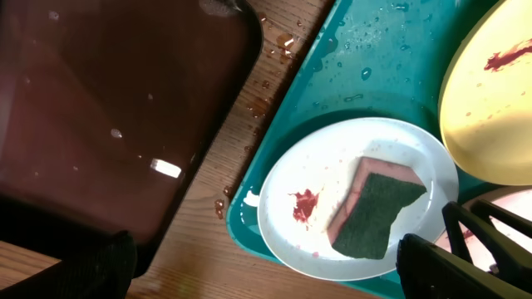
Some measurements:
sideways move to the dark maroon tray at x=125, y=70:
Left: 114 mm
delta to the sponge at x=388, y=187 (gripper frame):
Right: 105 mm, down: 58 mm, forward: 123 mm
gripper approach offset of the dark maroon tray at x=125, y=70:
152 mm
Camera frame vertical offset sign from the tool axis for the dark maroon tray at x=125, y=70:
Up
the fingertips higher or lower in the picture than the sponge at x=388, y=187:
Lower
